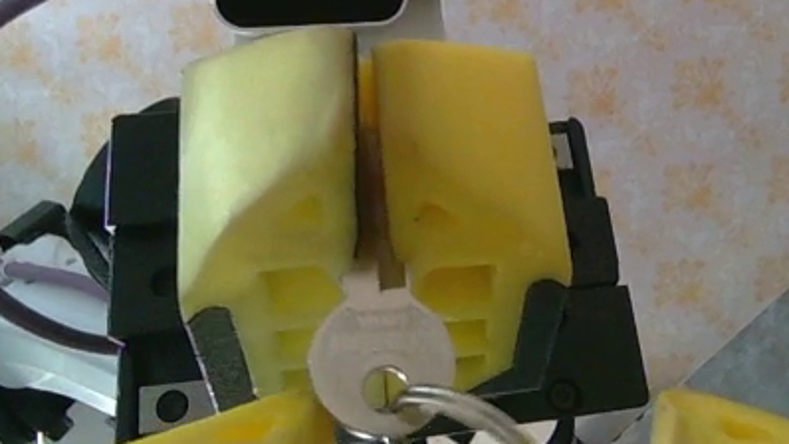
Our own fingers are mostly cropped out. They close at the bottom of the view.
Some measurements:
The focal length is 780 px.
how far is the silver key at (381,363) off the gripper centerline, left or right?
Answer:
Left 0.014 m
